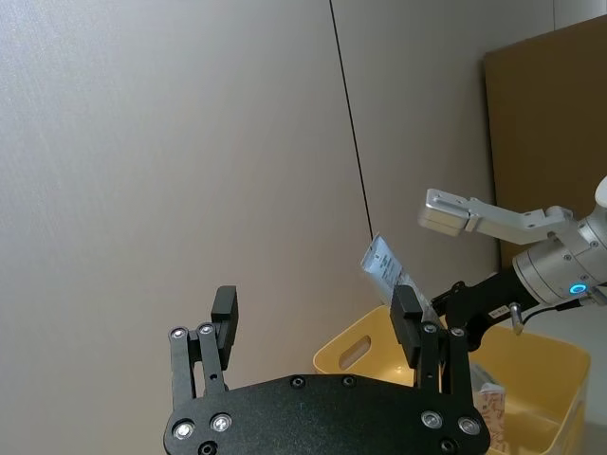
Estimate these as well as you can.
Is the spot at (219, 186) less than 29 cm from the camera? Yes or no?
no
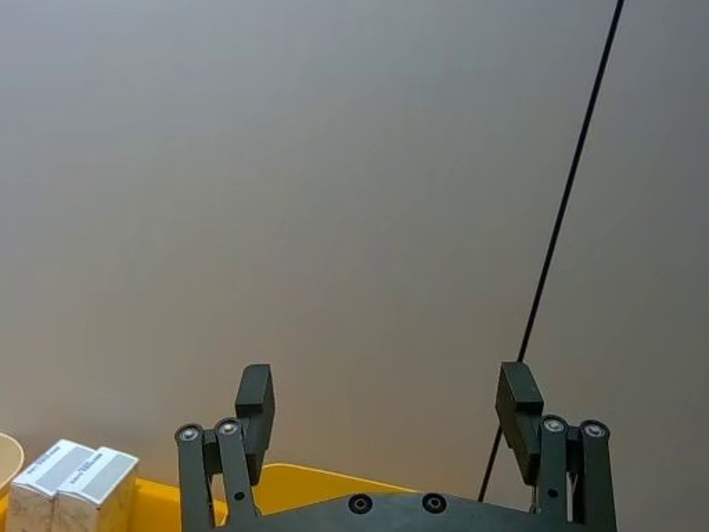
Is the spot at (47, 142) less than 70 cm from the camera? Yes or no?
yes
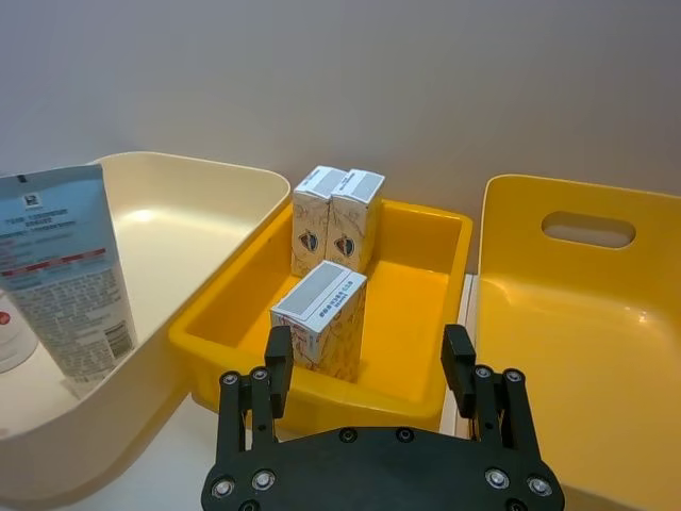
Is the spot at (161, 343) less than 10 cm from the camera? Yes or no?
no
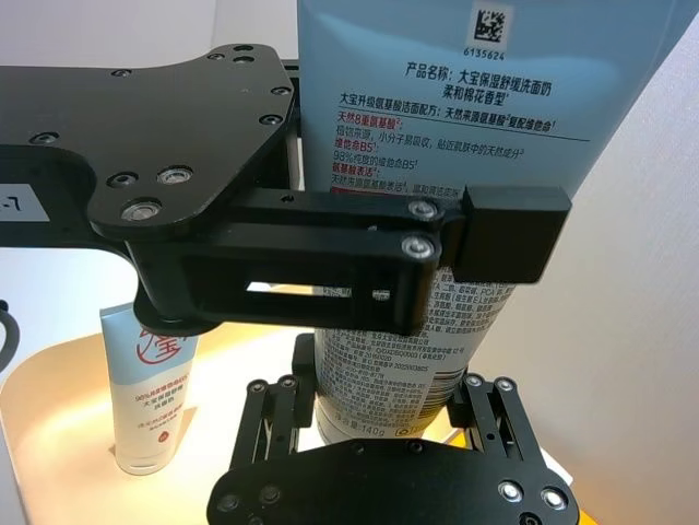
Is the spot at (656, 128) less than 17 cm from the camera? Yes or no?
no
